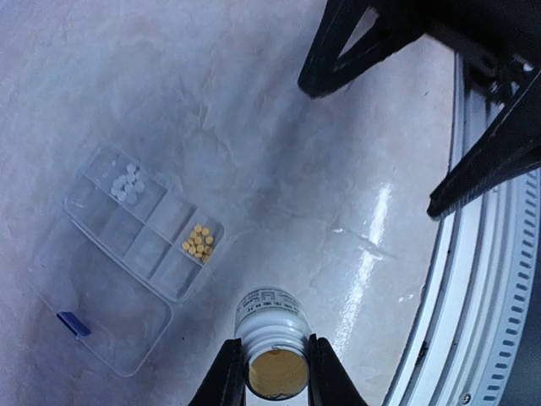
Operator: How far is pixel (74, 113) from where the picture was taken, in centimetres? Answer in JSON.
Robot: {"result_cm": 23.3}
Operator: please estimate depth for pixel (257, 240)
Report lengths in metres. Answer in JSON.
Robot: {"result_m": 0.213}
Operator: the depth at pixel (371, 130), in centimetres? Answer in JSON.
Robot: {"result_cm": 23.7}
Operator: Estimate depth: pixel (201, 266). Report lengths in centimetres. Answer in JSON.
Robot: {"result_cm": 20.7}
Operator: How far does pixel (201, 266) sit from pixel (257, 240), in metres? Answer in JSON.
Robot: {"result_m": 0.044}
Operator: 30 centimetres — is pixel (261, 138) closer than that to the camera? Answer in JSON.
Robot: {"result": true}
